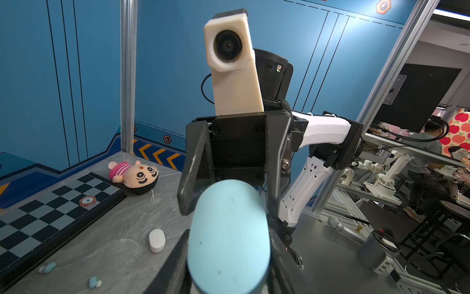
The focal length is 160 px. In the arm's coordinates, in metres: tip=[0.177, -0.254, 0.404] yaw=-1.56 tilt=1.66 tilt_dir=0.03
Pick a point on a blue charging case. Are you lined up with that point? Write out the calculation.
Blue charging case: pixel (229, 247)
Where the gripper would land, going straight down: (227, 239)
Offset right in the image: about -0.002 m
Offset up in the image: about -0.015 m
Image right, in the arm's axes = (cos(yaw), sin(yaw)) = (cos(-1.56), sin(-1.56)) = (0.011, -1.000)
Image up, in the arm's axes = (-sin(yaw), cos(yaw)) = (1.000, 0.011)
Move = offset right * image right + offset up * image up = -0.002 * (0.011, -1.000) + (-0.015) * (1.000, 0.011) = (-0.015, 0.002) m
New position = tip + move = (0.177, -0.254) + (-0.015, 0.002) = (0.162, -0.252) m
Distance to move = sqrt((-0.015)^2 + 0.002^2) = 0.015 m
Lined up (within 0.02 m)? 0.015 < 0.02, so yes
